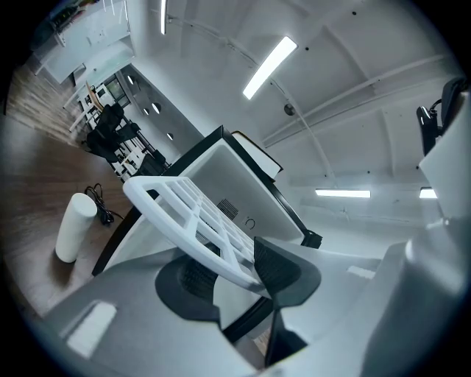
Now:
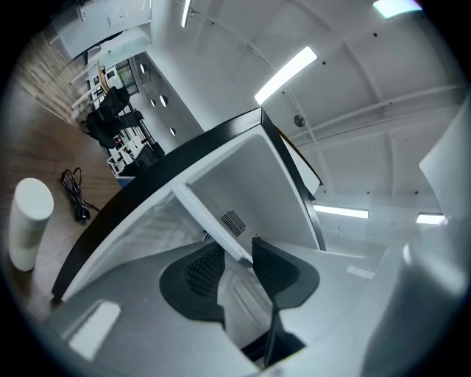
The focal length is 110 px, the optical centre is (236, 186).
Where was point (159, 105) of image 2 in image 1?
[152, 113]
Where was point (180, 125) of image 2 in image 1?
[176, 129]
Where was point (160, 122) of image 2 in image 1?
[156, 129]
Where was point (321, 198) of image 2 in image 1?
[323, 182]
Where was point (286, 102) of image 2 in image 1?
[275, 93]
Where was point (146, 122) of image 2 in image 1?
[143, 132]
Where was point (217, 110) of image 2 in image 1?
[209, 110]
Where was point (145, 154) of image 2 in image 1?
[147, 163]
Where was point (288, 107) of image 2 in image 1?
[277, 97]
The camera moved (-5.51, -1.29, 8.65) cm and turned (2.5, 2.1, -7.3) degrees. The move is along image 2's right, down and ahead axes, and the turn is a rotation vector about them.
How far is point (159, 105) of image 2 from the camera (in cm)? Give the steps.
In image 1: (152, 113)
Lens distortion: too large to triangulate
Depth ~ 271.4 cm
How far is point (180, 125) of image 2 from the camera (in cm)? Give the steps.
In image 1: (176, 129)
Lens distortion: too large to triangulate
Depth ~ 282.1 cm
